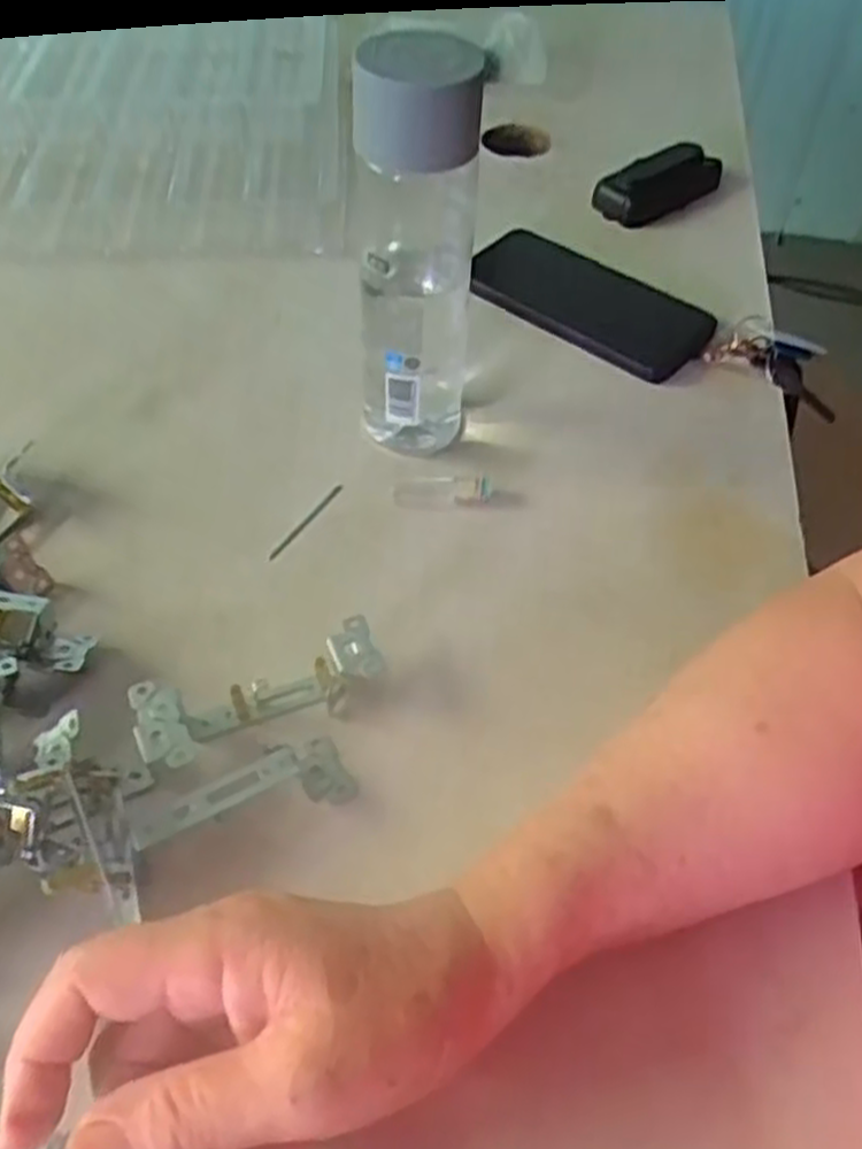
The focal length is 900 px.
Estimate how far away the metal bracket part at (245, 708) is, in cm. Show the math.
Endpoints: (133, 733), (380, 656)
Actual span ≈ 11.3 cm
Span in the image = √((380 − 133)² + (733 − 656)²) = 259 px
Distance from the camera = focal length × actual span / span in the image = 900 × 11.3 / 259 = 39.3 cm
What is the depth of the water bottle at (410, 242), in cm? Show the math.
Endpoints: (418, 29), (418, 453)
Actual span ≈ 20.6 cm
Span in the image = 453 − 29 = 424 px
Distance from the camera = focal length × actual span / span in the image = 900 × 20.6 / 424 = 43.7 cm
